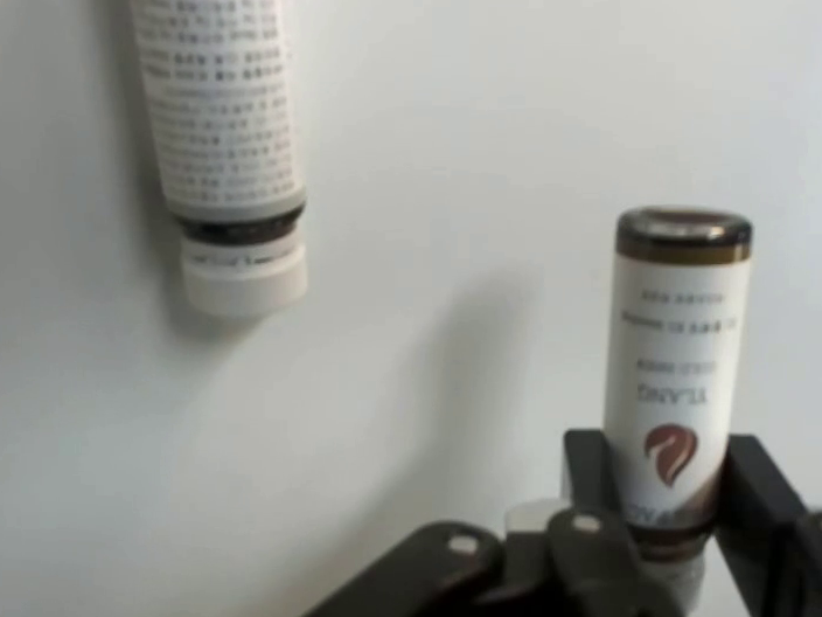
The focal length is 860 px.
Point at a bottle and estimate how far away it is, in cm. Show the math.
Position in the image: (208, 12)
Opposite edges: (155, 146), (292, 132)
Apparent size = √((292 − 155)² + (146 − 132)²) = 138 px
Physical size ≈ 2.2 cm
Depth = focal length × physical size ÷ apparent size = 860 × 2.2 ÷ 138 = 13.7 cm
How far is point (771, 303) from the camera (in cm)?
26.3
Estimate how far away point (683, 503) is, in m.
0.155
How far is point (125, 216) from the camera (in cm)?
15.5
